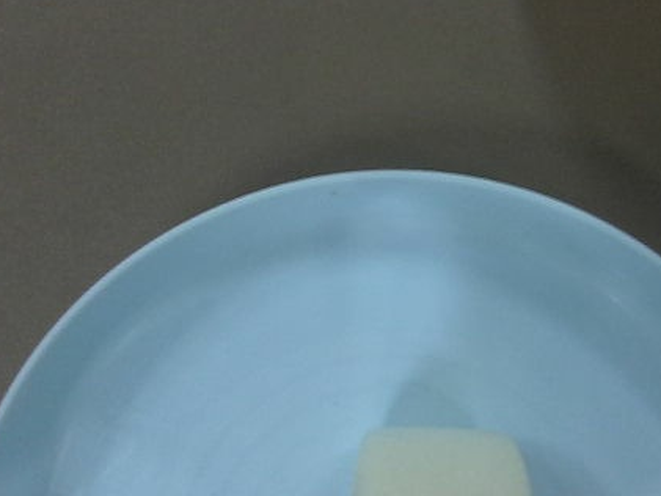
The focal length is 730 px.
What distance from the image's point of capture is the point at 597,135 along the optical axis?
0.546 ft

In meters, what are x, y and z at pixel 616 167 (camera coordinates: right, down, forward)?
(0.067, -0.019, 0.166)

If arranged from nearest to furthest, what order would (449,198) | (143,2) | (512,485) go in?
1. (512,485)
2. (449,198)
3. (143,2)

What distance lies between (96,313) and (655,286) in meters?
0.118

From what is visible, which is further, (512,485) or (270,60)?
(270,60)

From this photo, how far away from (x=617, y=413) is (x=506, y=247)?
4.6cm

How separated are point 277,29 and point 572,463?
12.2 centimetres

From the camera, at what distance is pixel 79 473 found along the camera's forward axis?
0.169 meters

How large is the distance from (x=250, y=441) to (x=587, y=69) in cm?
11.7

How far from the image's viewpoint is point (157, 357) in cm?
16.8

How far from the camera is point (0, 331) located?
0.180 m

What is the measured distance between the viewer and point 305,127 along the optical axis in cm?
17.2

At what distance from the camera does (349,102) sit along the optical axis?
0.560 ft

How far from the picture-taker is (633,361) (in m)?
0.159

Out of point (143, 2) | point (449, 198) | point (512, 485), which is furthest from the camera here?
point (143, 2)

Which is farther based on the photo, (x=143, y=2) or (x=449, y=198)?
(x=143, y=2)

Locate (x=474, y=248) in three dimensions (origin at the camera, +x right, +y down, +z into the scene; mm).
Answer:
(32, 0, 161)

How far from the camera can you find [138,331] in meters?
0.165

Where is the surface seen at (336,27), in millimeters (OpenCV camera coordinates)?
(2, -52, 170)

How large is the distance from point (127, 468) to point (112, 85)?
8.9cm

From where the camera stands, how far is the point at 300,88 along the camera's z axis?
0.172 m

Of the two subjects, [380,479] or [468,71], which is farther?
[468,71]

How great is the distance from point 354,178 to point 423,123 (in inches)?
1.14
